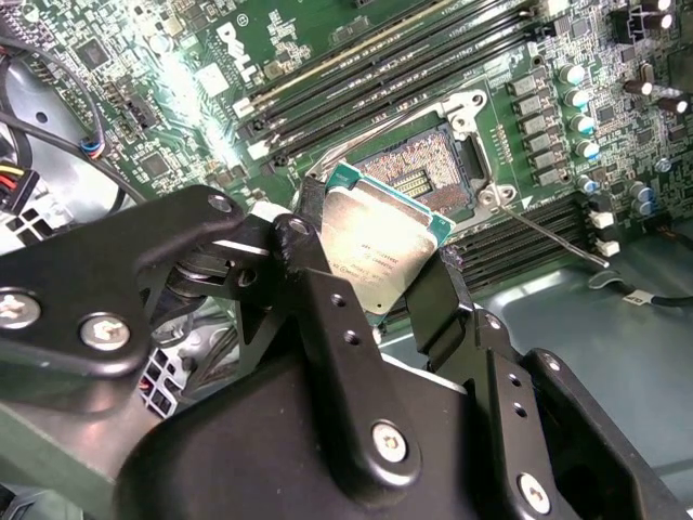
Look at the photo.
- Can you tell me whether the surface at (x=203, y=115) or the surface at (x=295, y=255) is closer to the camera?
A: the surface at (x=203, y=115)
B: the surface at (x=295, y=255)
- B: the surface at (x=295, y=255)
- Which sits closer to the camera, the surface at (x=467, y=413) or the surface at (x=83, y=17), in this frame?
A: the surface at (x=467, y=413)
B: the surface at (x=83, y=17)
- A: the surface at (x=467, y=413)
- Estimate the camera's range to the surface at (x=633, y=441).
A: 17cm
B: 10cm
- A: 17cm
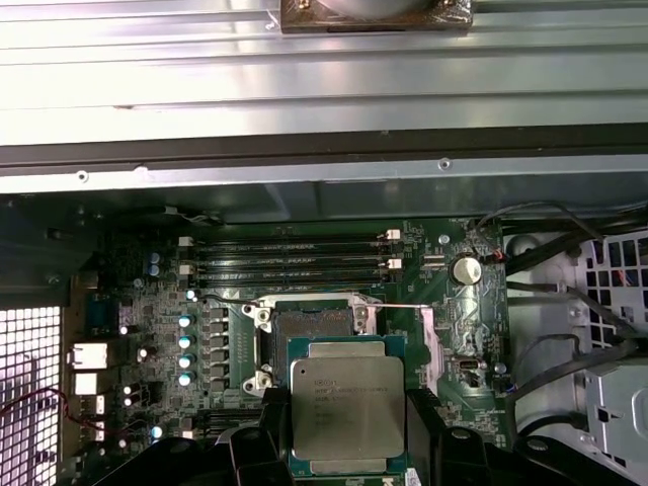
- Can you tell me whether the surface at (x=321, y=453) or the surface at (x=146, y=288) is closer to the camera?
A: the surface at (x=321, y=453)
B: the surface at (x=146, y=288)
- A: the surface at (x=321, y=453)
- Which sits closer to the camera, the surface at (x=289, y=60) or the surface at (x=138, y=432), in this frame?
A: the surface at (x=289, y=60)
B: the surface at (x=138, y=432)
- B: the surface at (x=138, y=432)
- Estimate the camera's range to the surface at (x=430, y=282).
A: 48cm
B: 29cm
- B: 29cm
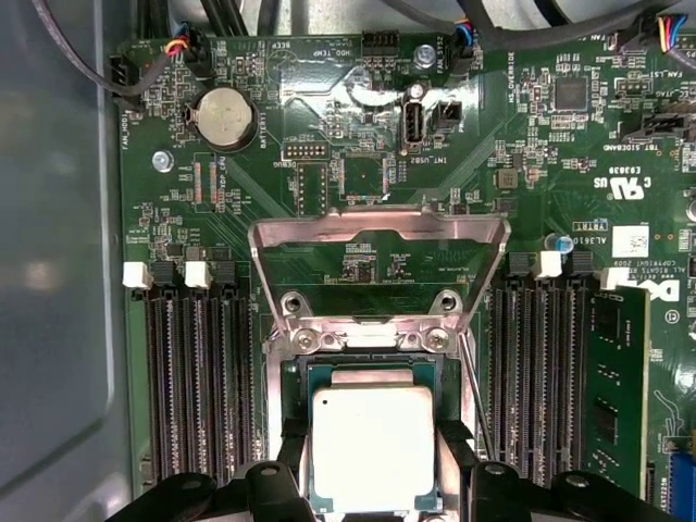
- Estimate the camera's range to the surface at (x=345, y=307).
A: 6cm
B: 9cm
C: 16cm
D: 3cm
- C: 16cm
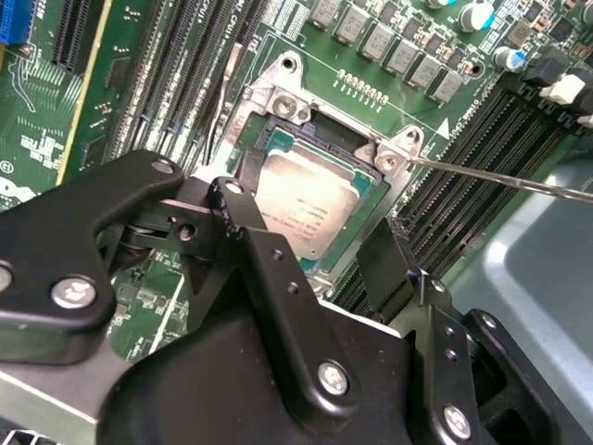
- Estimate the camera's range to the surface at (x=246, y=388).
A: 13cm
B: 3cm
C: 6cm
- C: 6cm
